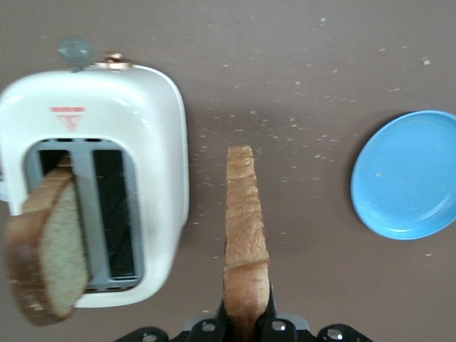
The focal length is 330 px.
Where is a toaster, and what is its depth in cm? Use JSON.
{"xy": [111, 114], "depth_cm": 26.2}
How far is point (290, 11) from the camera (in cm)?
40.5
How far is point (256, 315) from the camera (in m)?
0.123
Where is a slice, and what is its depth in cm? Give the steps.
Pixel: (45, 247)
Edge pixels: (34, 189), (55, 321)
Apparent size = sqrt((55 - 34)^2 + (321 - 189)^2) = 134 px
Real size: about 10.1 cm
Depth = focal length * real size / apparent size = 330 * 10.1 / 134 = 24.9 cm
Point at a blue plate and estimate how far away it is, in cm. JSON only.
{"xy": [416, 175], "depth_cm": 49.5}
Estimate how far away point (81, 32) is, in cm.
38.1
